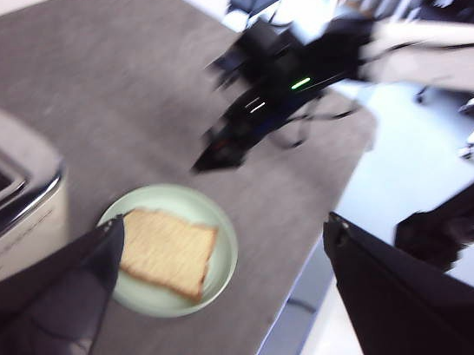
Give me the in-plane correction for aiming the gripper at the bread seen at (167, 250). Left: 3.1 inches and down: 10.1 inches.
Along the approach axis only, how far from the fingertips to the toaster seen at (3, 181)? Around 9.3 inches.
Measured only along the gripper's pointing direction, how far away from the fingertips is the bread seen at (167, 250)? Around 13.7 inches.
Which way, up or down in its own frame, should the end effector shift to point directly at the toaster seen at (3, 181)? Down.
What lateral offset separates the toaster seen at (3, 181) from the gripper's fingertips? Left: 8.5 inches.
